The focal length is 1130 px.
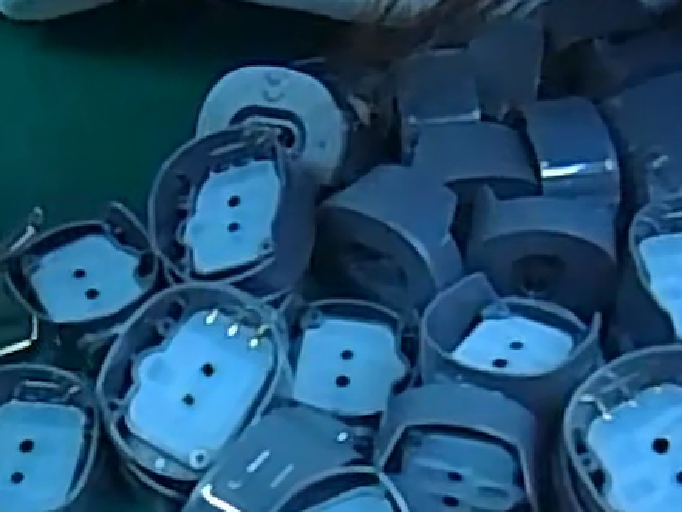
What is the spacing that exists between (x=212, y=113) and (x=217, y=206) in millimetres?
23

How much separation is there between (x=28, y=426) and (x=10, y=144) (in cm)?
9.0

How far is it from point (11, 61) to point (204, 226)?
85mm

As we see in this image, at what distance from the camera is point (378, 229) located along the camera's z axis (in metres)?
0.18

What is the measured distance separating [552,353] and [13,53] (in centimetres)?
14.2

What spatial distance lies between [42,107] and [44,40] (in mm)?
15

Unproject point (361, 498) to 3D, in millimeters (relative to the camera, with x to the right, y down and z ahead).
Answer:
(2, 30, 140)

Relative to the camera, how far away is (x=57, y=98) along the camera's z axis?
25.0cm

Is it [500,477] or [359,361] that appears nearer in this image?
[500,477]

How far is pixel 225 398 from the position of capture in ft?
0.55

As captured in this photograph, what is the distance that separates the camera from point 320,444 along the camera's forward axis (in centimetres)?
15.9

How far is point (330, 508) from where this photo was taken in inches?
5.54

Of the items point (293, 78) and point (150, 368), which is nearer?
point (150, 368)

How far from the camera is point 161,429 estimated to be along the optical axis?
16.6 cm

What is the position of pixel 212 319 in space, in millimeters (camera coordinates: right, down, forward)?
(-19, 10, 171)

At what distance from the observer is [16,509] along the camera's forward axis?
0.17 metres

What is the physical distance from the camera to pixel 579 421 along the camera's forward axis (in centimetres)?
15.4

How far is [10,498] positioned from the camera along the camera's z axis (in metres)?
0.17

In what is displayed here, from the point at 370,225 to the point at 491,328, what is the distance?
0.03 metres

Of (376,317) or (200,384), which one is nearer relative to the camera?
(200,384)

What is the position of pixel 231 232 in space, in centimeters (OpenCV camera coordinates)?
(-1.8, -0.4, 18.9)
